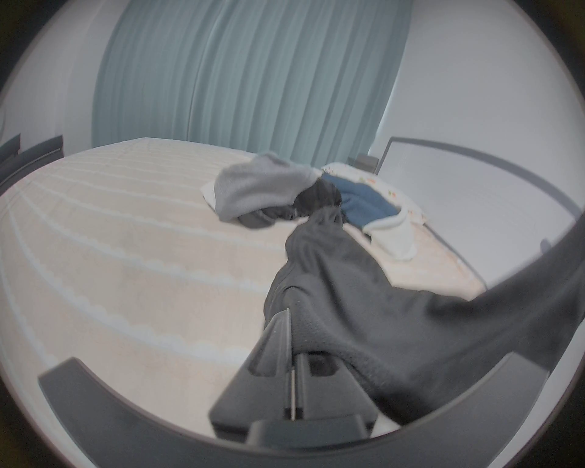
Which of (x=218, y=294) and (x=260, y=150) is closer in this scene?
(x=218, y=294)

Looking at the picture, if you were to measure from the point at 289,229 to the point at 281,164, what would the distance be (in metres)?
0.13

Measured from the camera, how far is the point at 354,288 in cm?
16.7

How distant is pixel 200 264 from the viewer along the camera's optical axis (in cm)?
17.2

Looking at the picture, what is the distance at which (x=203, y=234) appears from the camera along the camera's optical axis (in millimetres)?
213

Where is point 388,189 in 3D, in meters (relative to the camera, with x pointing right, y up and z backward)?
(0.441, 0.198, -0.633)

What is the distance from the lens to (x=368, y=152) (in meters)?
1.35

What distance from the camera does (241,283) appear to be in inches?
6.67

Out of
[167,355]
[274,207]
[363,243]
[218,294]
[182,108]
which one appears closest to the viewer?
[167,355]

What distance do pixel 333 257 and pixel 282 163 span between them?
0.683 feet

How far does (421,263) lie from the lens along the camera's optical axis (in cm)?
33.9

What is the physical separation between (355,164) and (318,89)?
75.2 centimetres

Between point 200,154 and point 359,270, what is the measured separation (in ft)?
2.60

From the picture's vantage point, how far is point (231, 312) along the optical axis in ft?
0.46

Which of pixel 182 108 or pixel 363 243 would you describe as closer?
pixel 363 243

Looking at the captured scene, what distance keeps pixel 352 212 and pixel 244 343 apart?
34.6 centimetres

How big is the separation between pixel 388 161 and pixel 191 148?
1.31m

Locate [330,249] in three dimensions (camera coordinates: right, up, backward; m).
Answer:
(0.055, -0.022, -0.219)

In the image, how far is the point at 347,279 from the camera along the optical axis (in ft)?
0.57

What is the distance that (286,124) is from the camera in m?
1.20

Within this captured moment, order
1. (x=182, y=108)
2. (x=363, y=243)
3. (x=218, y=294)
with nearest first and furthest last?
1. (x=218, y=294)
2. (x=363, y=243)
3. (x=182, y=108)

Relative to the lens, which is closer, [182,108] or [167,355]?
[167,355]

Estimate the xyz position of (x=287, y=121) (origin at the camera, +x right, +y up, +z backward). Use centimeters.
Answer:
(-3.4, 96.6, -118.8)
